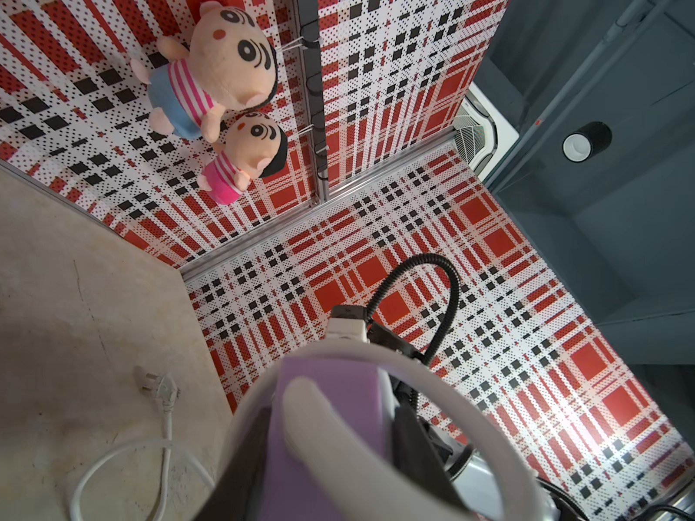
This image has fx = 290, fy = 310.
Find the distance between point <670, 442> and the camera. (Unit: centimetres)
It's about 76.5 centimetres away.

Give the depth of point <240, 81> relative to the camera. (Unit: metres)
Maybe 0.353 metres.

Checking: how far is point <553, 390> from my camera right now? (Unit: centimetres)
The depth is 79.1 centimetres.

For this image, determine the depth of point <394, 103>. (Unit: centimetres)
Somewhere near 72.7 centimetres.

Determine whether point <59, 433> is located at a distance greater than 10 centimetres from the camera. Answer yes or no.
Yes

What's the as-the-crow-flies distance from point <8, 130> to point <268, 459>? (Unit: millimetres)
They're about 582 millimetres apart.

